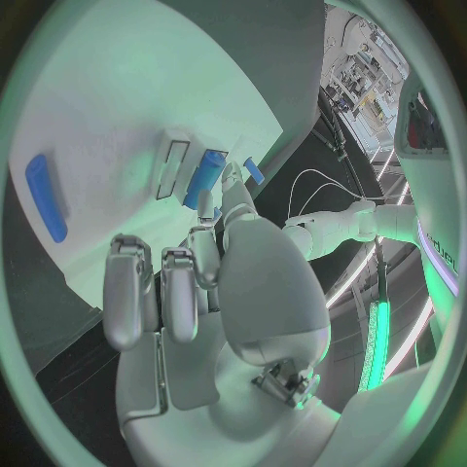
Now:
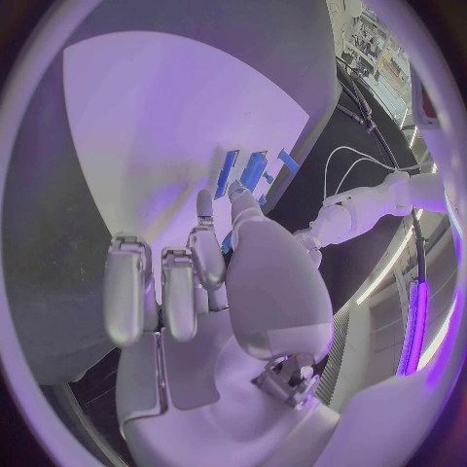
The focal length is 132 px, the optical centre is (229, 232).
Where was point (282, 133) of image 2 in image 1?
[250, 139]
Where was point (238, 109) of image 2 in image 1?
[195, 90]
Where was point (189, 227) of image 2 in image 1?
[126, 227]
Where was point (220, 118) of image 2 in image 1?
[167, 94]
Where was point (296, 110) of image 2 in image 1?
[269, 118]
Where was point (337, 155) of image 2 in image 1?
[305, 176]
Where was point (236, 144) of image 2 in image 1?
[188, 134]
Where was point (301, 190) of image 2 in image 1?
[265, 205]
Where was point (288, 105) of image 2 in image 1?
[261, 108]
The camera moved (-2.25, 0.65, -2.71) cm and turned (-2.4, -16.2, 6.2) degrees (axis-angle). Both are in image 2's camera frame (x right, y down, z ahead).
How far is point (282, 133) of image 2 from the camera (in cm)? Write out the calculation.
Match in image 1: (250, 139)
Lens distortion: too large to triangulate
Depth by eye ≈ 20.2 cm
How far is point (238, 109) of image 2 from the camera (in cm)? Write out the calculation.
Match in image 1: (195, 90)
Lens distortion: too large to triangulate
Depth by eye ≈ 10.4 cm
